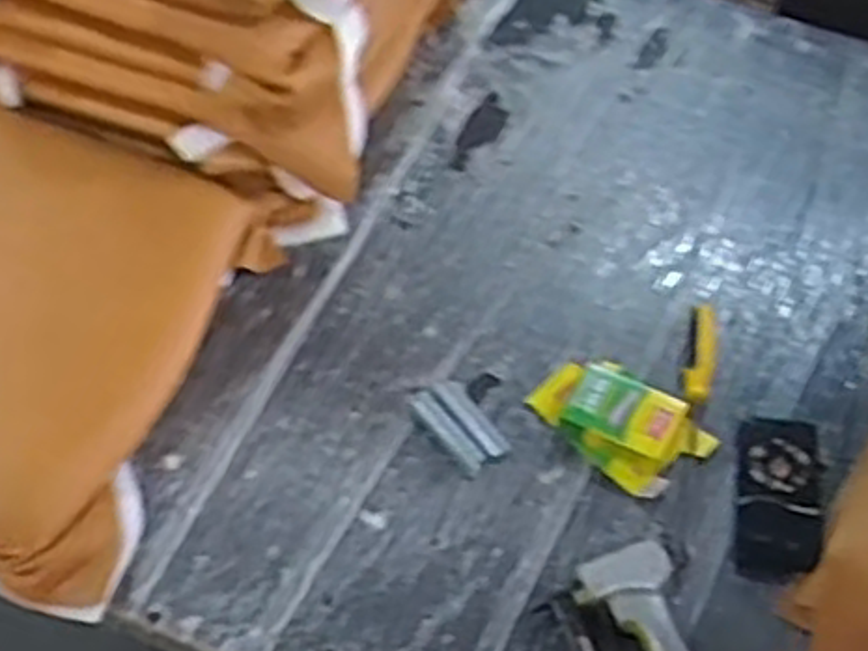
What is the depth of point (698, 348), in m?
1.230
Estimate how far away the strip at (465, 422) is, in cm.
119.8
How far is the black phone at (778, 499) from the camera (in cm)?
116.1
